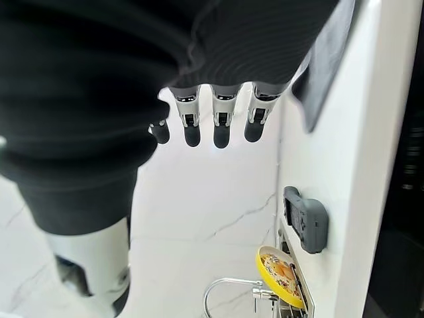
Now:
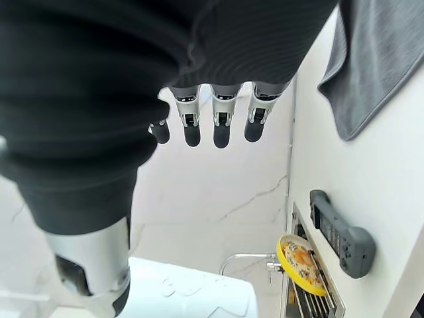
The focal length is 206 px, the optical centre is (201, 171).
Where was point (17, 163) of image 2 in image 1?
on the gripper
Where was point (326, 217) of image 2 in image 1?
[294, 208]
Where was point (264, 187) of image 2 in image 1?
[253, 205]
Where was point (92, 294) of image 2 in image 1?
on the gripper
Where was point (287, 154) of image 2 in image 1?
[275, 172]
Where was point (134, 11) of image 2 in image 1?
on the gripper
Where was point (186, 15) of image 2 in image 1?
on the gripper
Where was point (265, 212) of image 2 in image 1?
[253, 233]
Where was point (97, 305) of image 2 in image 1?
on the gripper
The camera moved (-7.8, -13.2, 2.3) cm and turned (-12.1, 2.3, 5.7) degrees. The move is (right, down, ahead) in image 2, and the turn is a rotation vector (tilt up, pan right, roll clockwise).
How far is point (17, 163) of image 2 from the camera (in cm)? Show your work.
Match in image 1: it moves with the camera, so can't triangulate
Estimated depth ~ 5.1 cm
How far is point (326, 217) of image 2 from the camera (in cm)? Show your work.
Match in image 1: (294, 208)
Lens distortion: small
Corrected for the turn = (294, 208) rotated by (12.1, -2.3, -5.7) degrees = (284, 155)
Shift in y = 155 - 217 = -62 px
Pixels from centre = 155 - 171 = -16 px
Depth = (focal length * move down - pixels from centre * move ahead) / shift = (206 * (-13.2) - (-16) * 2.3) / (-62) = (-2719.2 - (-36.8)) / (-62) = -2682.4 / (-62) = 43.3 cm
